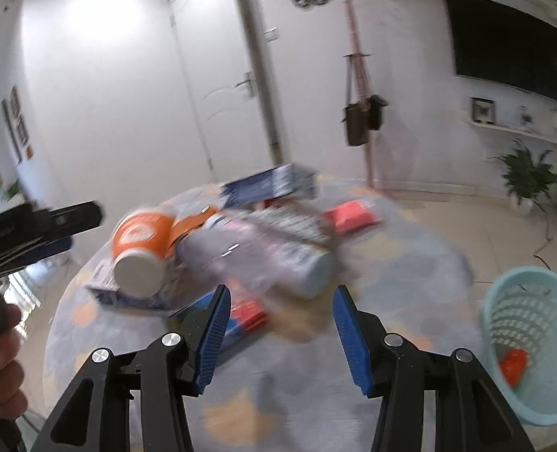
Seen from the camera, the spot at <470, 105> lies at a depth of one hundred twelve centimetres.
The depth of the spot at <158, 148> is one hundred seventy-two centimetres.
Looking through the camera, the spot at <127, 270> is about twenty centimetres away.
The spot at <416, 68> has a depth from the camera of one hundred sixteen centimetres.
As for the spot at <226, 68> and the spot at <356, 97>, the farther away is the spot at <226, 68>.
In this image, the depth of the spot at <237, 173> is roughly two hundred twelve centimetres.
